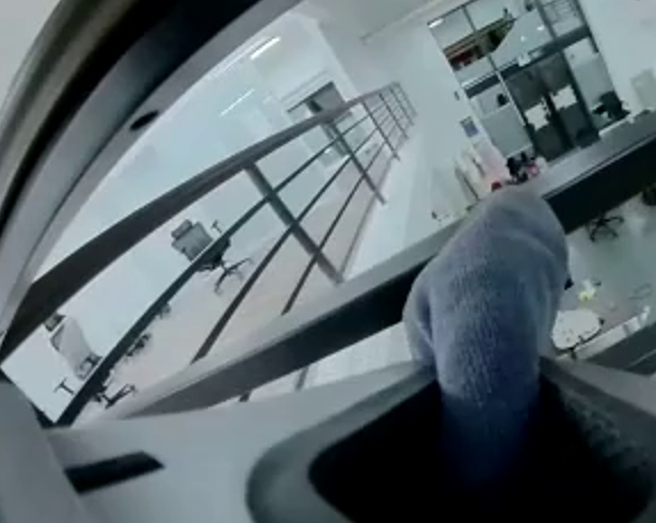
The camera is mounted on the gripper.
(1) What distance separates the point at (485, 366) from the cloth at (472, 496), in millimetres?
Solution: Around 44 mm.
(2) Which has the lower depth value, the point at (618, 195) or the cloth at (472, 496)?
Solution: The cloth at (472, 496), by the look of it.
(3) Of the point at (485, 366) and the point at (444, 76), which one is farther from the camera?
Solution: The point at (444, 76) sits farther back.
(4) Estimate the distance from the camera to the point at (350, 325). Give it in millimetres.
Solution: 251 mm from the camera.
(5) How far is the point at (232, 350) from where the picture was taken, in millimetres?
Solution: 319 mm from the camera.
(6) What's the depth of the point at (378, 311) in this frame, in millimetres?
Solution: Maybe 237 mm.
